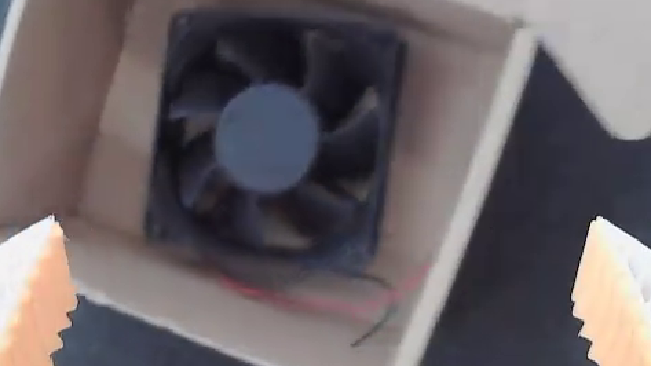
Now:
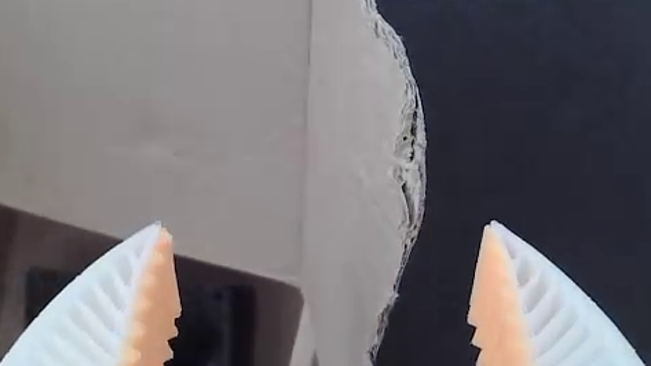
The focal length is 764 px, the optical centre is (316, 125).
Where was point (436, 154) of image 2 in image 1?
out of view
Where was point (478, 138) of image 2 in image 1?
out of view
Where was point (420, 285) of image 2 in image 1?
hidden
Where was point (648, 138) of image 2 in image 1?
out of view
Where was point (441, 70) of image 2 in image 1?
out of view
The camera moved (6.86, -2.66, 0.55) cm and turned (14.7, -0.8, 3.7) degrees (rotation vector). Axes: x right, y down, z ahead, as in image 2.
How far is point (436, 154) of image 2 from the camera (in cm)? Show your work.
In image 1: out of view, so can't triangulate
Depth: about 30.8 cm
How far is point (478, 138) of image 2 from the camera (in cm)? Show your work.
In image 1: out of view, so can't triangulate
Depth: about 30.6 cm
